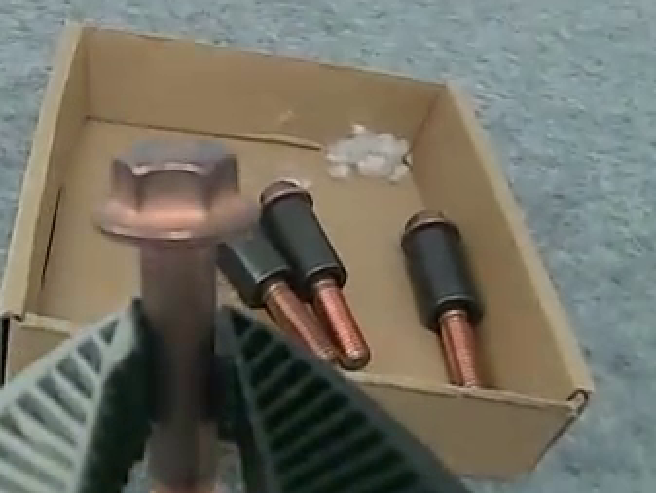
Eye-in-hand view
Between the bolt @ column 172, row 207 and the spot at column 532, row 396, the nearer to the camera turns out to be the bolt @ column 172, row 207.
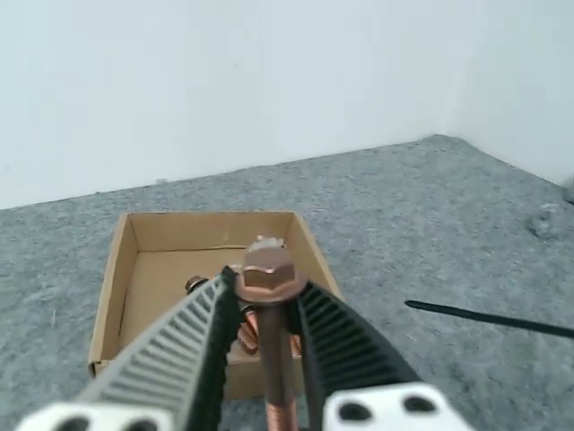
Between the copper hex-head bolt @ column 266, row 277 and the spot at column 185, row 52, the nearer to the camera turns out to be the copper hex-head bolt @ column 266, row 277.
